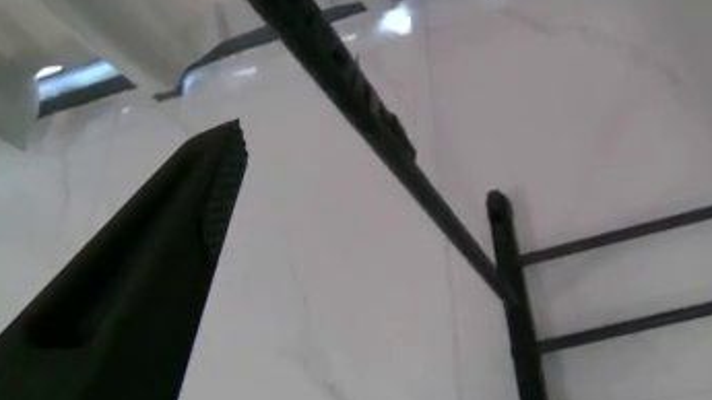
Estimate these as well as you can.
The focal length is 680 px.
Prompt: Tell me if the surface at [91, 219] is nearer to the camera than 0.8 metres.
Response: no

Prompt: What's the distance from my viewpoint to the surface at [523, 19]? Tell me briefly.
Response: Its depth is about 1.28 metres.

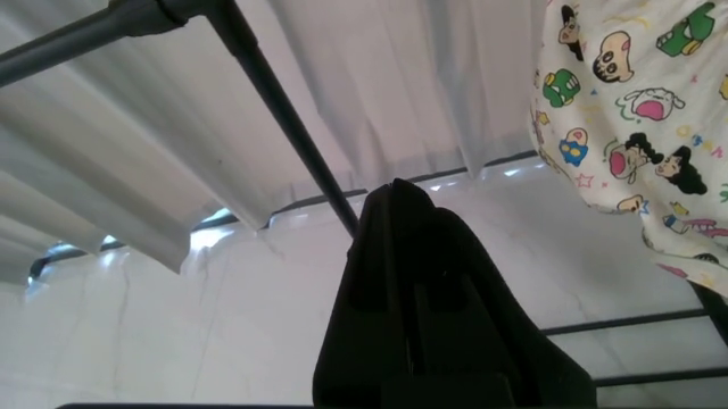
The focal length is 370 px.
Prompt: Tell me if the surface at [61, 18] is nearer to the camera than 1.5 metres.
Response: yes

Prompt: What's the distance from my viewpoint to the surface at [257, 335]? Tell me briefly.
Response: Its depth is about 1.36 metres.

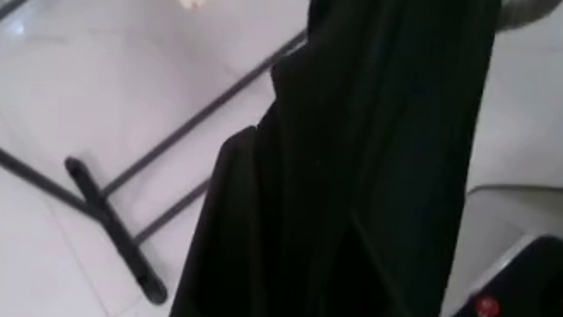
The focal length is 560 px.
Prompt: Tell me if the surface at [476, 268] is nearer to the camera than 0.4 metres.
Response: no

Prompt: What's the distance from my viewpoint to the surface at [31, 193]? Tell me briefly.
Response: Its depth is about 1.24 metres.

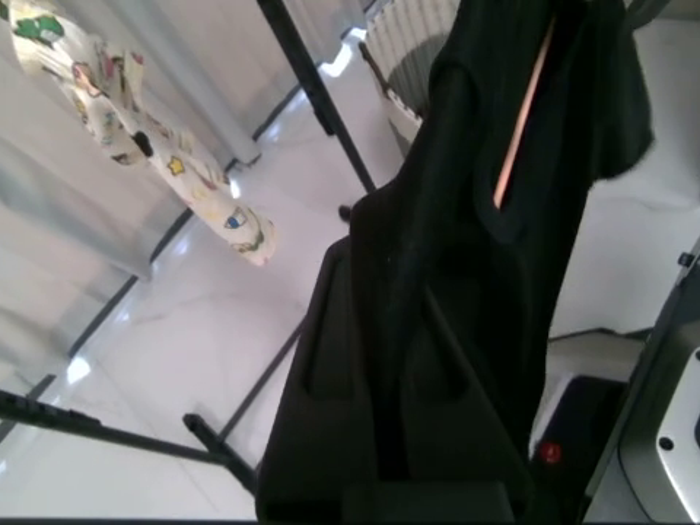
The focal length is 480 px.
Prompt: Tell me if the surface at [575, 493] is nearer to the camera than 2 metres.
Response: yes

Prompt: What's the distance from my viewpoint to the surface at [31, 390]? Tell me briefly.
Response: Its depth is about 1.44 metres.

